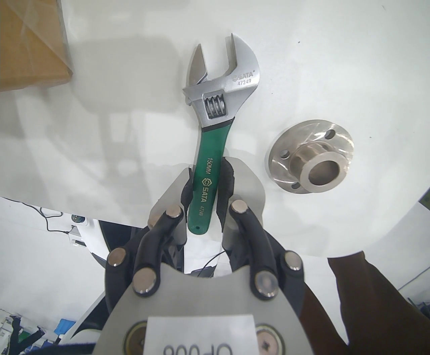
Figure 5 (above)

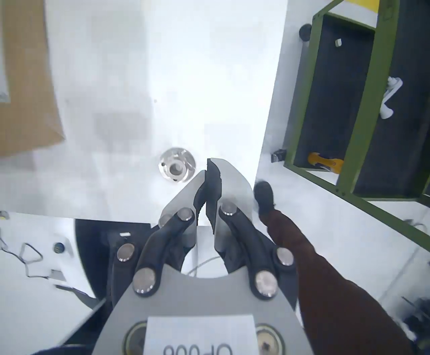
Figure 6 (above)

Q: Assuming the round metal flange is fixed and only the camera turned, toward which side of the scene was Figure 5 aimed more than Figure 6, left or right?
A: left
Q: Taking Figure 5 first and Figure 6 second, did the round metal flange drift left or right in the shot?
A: left
